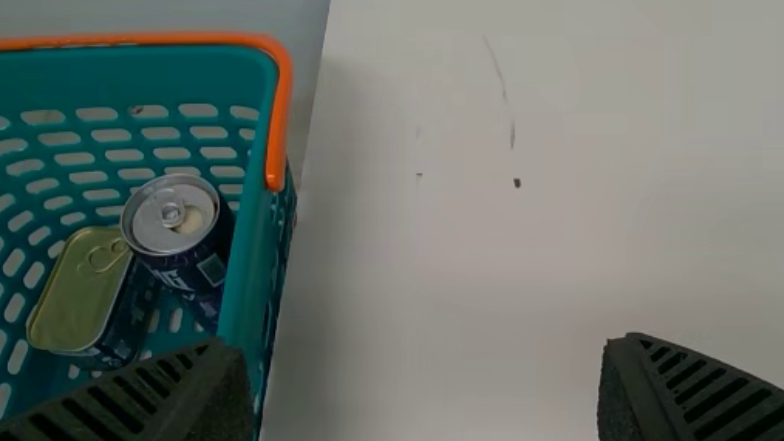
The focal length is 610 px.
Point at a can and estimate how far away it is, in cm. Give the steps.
Position in the image: (178, 222)
Opposite edges: (158, 277), (229, 210)
Span in the image = sqrt((229 - 158)**2 + (277 - 210)**2) = 98 px
Actual span ~ 5.5 cm
Distance = focal length * actual span / span in the image = 610 * 5.5 / 98 = 34.2 cm
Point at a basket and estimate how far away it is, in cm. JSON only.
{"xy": [79, 118], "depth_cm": 39.8}
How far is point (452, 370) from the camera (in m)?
0.305
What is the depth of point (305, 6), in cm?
50.3
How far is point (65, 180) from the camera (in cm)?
43.9
